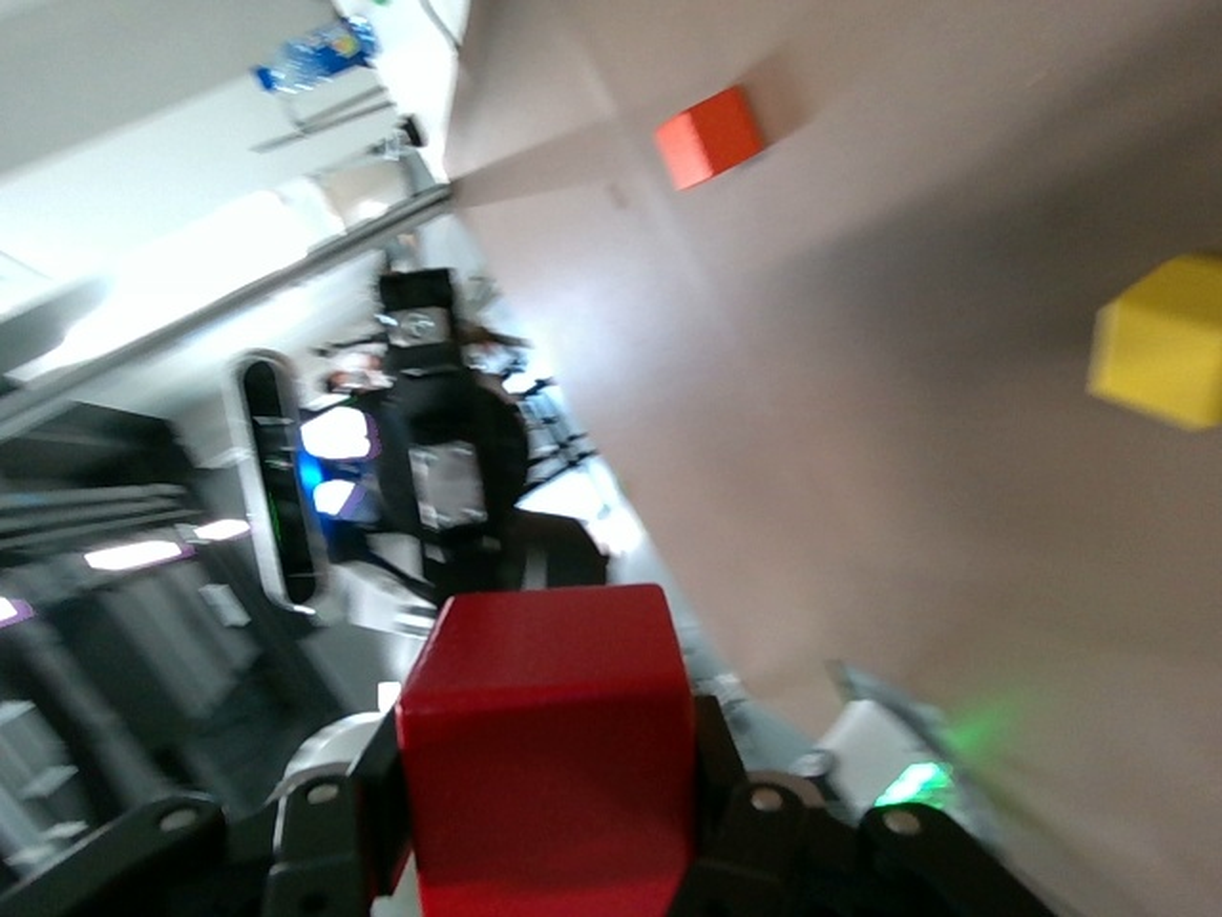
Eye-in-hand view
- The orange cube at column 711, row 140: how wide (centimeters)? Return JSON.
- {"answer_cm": 5.0}
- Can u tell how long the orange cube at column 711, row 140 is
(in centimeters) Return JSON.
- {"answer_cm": 7.5}
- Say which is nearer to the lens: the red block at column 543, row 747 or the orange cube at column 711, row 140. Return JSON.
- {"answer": "red block"}
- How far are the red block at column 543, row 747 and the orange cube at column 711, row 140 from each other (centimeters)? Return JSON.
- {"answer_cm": 49.2}
